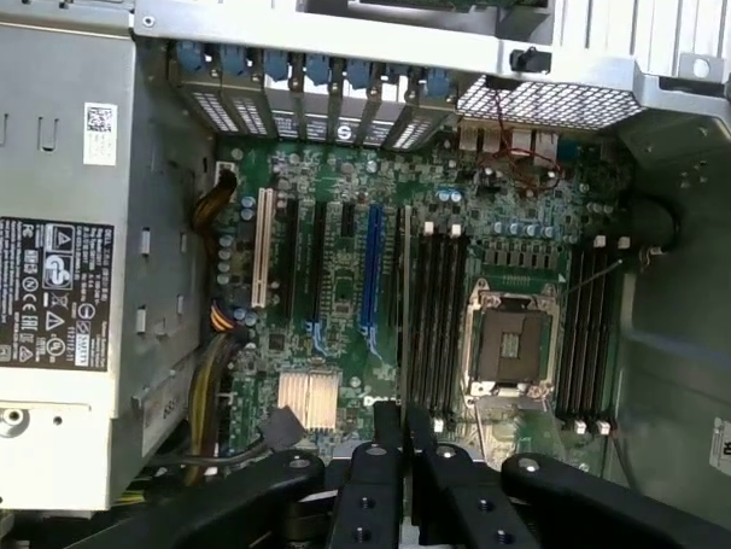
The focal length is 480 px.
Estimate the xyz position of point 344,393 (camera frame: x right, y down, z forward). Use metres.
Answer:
(-0.016, 0.092, 0.365)

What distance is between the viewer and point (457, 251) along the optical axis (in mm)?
364

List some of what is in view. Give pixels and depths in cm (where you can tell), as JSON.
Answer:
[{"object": "ram", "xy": [404, 309]}, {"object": "CPU socket", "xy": [507, 345], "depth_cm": 38.0}]

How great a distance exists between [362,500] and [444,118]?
9.06 inches

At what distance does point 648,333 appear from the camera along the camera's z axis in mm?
365

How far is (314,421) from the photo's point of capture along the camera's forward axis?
361 millimetres

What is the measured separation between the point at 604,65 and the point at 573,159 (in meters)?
0.167

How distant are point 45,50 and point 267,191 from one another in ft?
0.539

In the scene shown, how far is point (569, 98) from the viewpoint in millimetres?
249

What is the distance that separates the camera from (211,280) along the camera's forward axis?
348 mm

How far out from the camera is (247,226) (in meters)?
0.352

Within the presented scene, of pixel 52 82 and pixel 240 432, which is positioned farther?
pixel 240 432

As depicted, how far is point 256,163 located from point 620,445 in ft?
1.208

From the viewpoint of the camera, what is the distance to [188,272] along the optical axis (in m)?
0.308

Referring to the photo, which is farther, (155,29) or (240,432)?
(240,432)

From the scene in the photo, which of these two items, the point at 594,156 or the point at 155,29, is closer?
the point at 155,29

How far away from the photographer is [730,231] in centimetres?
29.6

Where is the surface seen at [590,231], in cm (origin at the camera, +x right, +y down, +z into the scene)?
(18.1, -3.5, 38.2)
